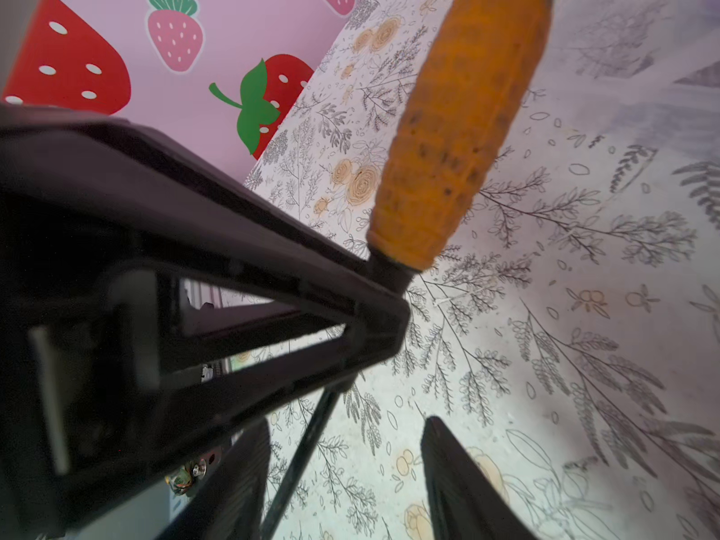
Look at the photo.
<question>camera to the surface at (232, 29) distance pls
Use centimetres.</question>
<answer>40.8 cm.</answer>
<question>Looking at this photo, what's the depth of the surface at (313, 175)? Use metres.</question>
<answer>0.344 m.</answer>
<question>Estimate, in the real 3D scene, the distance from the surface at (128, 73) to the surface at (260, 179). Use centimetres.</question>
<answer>21.1 cm.</answer>
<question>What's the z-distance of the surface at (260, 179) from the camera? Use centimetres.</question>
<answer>43.7 cm.</answer>
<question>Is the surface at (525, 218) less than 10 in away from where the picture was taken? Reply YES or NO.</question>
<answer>YES.</answer>
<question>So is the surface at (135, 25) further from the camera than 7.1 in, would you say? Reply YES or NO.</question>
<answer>YES.</answer>
